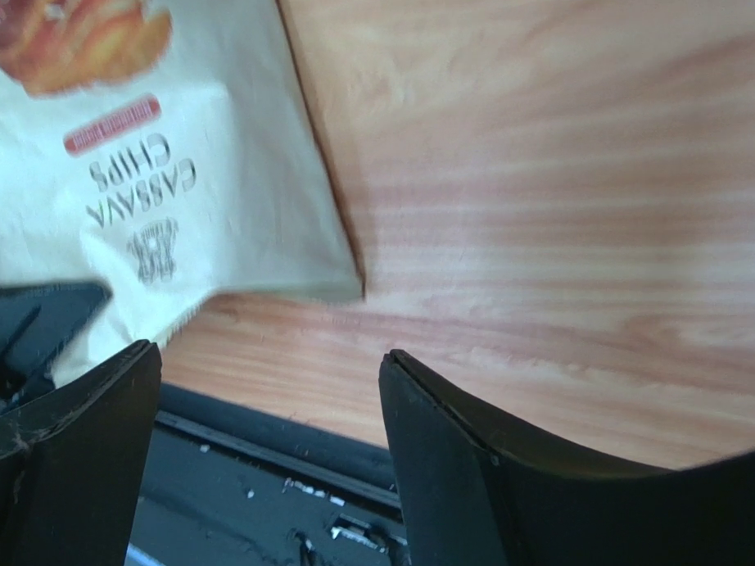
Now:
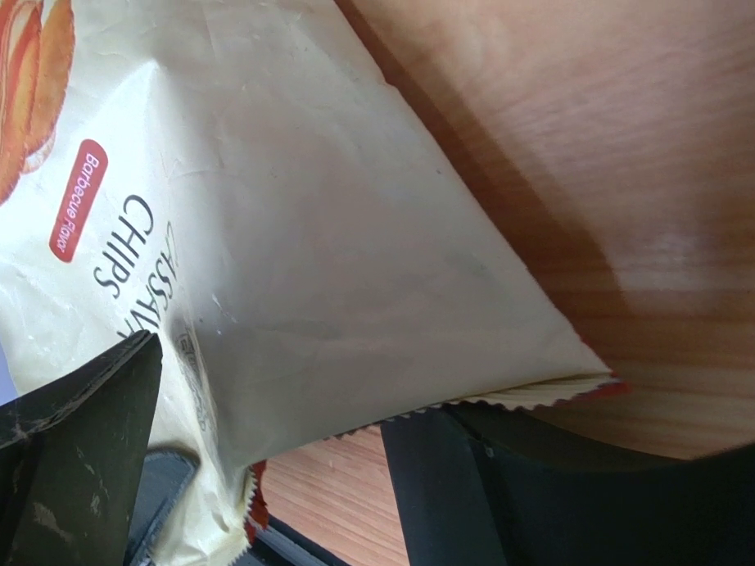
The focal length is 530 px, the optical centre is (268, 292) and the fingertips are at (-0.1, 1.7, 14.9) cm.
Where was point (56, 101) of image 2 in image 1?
[141, 67]
